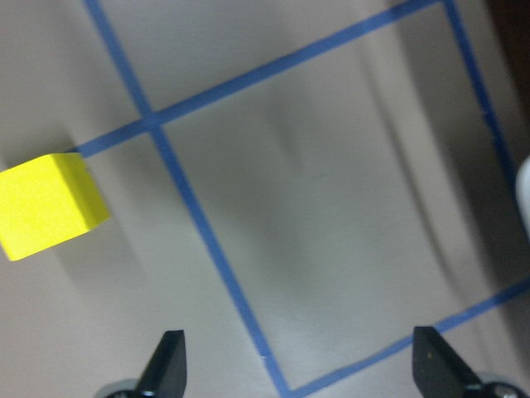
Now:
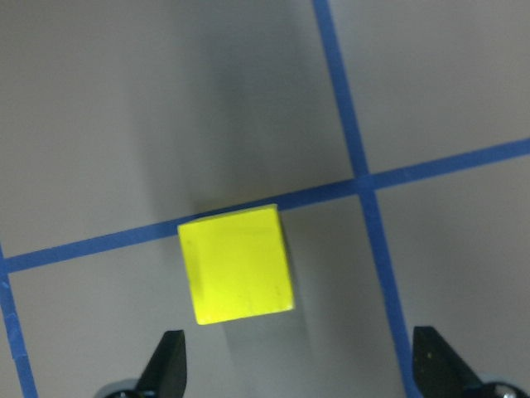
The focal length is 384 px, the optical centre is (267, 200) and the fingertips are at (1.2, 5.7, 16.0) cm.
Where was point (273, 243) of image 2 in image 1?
[58, 183]
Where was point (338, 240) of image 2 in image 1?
[141, 173]
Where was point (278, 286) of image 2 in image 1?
[72, 217]
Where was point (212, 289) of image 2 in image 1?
[14, 231]
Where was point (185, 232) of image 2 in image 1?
out of view
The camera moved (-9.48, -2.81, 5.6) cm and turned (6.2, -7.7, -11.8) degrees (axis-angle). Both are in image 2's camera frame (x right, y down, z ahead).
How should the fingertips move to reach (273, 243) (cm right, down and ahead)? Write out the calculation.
In image 1: (58, 183)
Lens distortion: small
With the camera's turn undone = (58, 183) rotated by (-6.2, 7.7, 11.8) degrees = (124, 189)
Disparity in x = 124 − 273 = -149 px
Pixels from centre = 124 − 267 = -143 px
Depth = (focal length × move right − pixels from centre × move ahead) / disparity = (384 × (-9.48) − (-143) × 5.6) / (-149) = (-3640.32 − (-800.8)) / (-149) = -2839.52 / (-149) = 19.1 cm
Right of the camera = (x − centre x) × depth / focal length = (273 − 267) × 19.1 / 384 = 0.3 cm
Down from the camera = (y − centre y) × depth / focal length = (243 − 200) × 19.1 / 384 = 2.1 cm
Offset = (right, down, depth) − fingertips = (0.3, 2.1, 19.1) − (1.2, 5.7, 16.0) = (-0.9, -3.6, 3.1) cm
Is that point where the fingertips would close? no
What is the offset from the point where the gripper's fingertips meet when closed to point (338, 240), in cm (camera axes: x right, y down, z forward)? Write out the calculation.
In image 1: (141, 173)
Lens distortion: small
With the camera's turn undone = (141, 173) rotated by (-6.2, 7.7, 11.8) degrees = (200, 196)
Disparity in x = 200 − 338 = -138 px
Pixels from centre = 200 − 267 = -67 px
Depth = (focal length × move right − pixels from centre × move ahead) / disparity = (384 × (-9.48) − (-67) × 5.6) / (-138) = (-3640.32 − (-375.2)) / (-138) = -3265.12 / (-138) = 23.7 cm
Right of the camera = (x − centre x) × depth / focal length = (338 − 267) × 23.7 / 384 = 4.4 cm
Down from the camera = (y − centre y) × depth / focal length = (240 − 200) × 23.7 / 384 = 2.5 cm
Offset = (right, down, depth) − fingertips = (4.4, 2.5, 23.7) − (1.2, 5.7, 16.0) = (3.2, -3.2, 7.7) cm
Is that point where the fingertips would close? no
